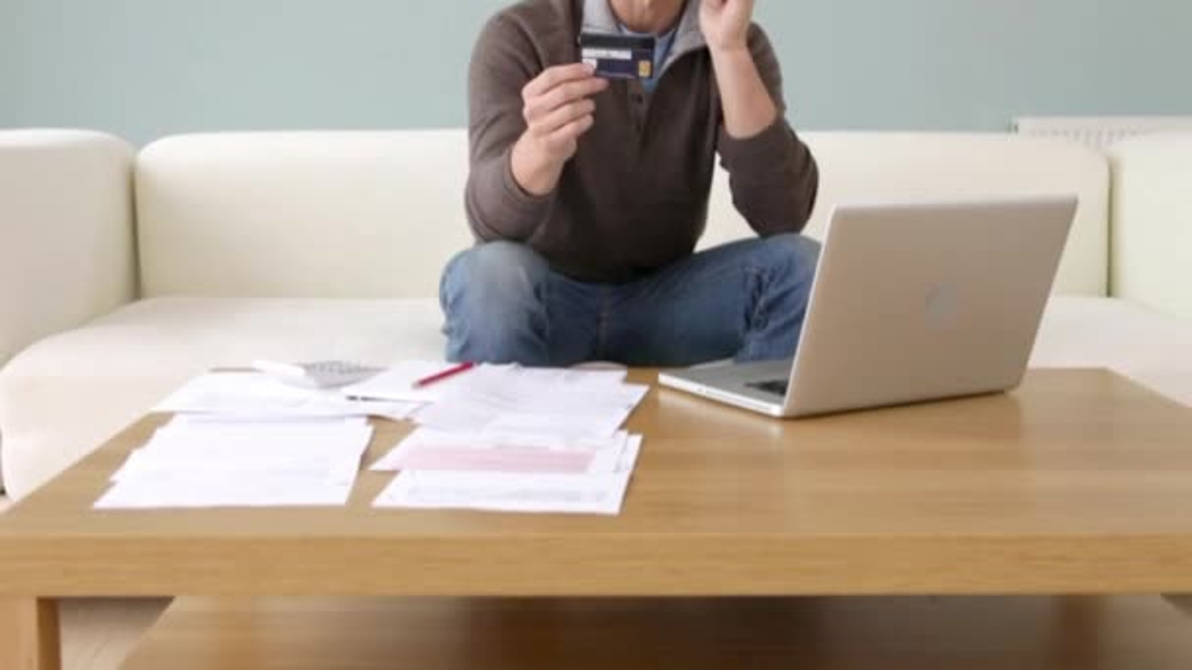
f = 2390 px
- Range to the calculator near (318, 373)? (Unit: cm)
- Its depth is about 274.8 cm.
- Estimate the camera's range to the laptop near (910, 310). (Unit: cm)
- Approximately 260.5 cm.
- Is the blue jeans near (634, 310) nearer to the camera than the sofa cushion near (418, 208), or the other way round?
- The blue jeans sits closer.
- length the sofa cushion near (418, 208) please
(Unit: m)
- Roughly 1.564 m.
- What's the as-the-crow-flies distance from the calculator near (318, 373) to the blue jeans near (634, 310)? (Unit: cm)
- I get 65.6 cm.
